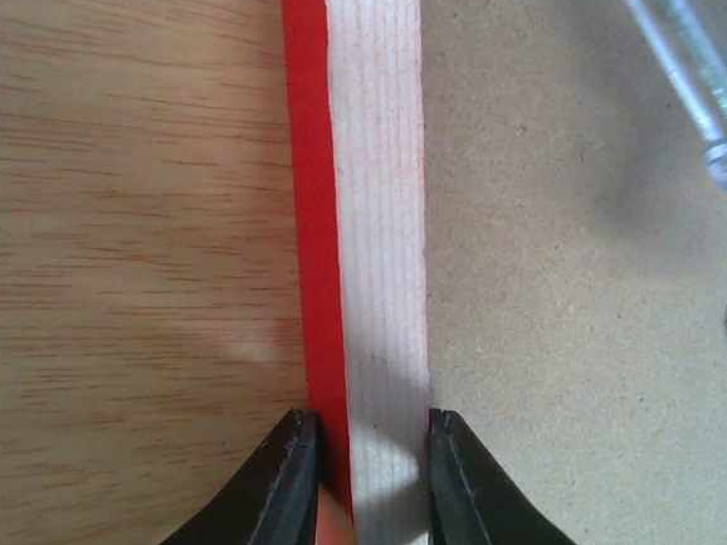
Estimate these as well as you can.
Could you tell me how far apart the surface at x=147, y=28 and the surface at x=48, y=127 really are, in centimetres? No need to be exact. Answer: roughly 2 centimetres
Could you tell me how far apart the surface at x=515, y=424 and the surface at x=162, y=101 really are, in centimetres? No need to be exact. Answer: roughly 10 centimetres
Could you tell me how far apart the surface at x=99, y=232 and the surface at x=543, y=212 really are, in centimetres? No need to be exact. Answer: roughly 8 centimetres
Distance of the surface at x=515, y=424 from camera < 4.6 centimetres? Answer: no
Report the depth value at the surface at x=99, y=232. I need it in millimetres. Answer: roughly 77 millimetres
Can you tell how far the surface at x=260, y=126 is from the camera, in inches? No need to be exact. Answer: roughly 3 inches
